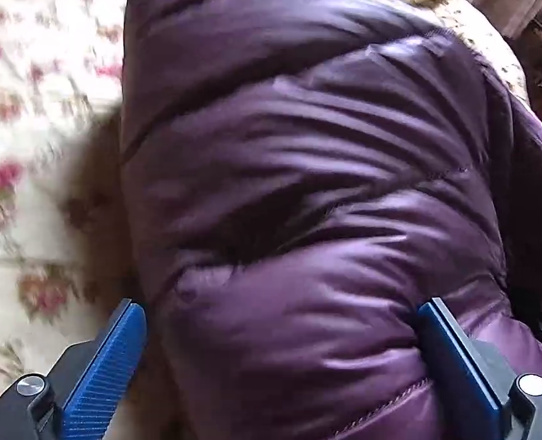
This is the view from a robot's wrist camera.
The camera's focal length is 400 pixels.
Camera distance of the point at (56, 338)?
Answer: ~15.0 cm.
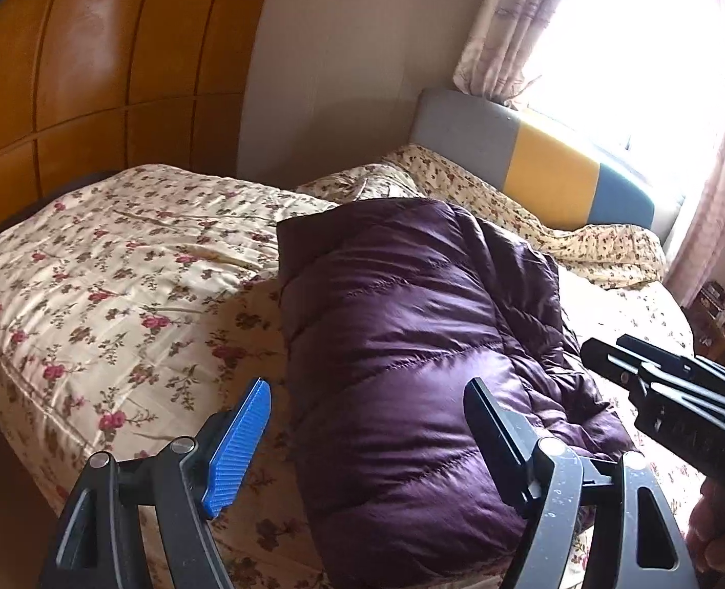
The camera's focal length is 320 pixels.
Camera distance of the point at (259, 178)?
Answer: ~178.2 cm.
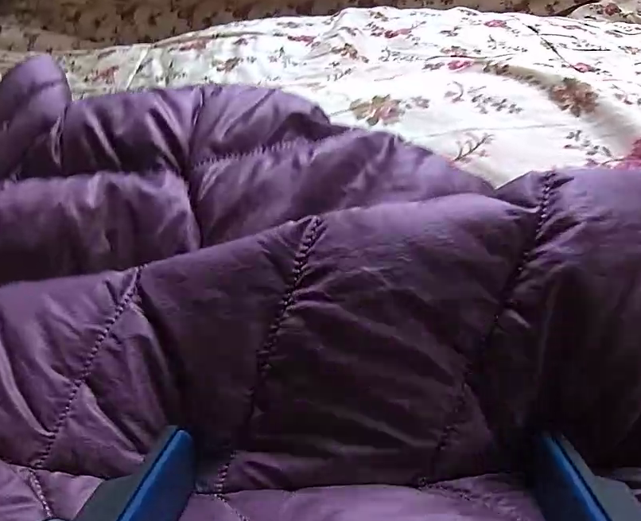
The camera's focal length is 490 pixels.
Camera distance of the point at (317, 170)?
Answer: ~16.5 cm.
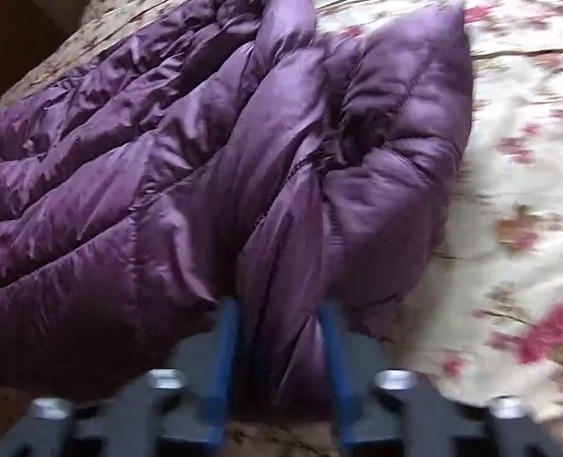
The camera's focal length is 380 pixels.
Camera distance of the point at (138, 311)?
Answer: ~13.4 cm.
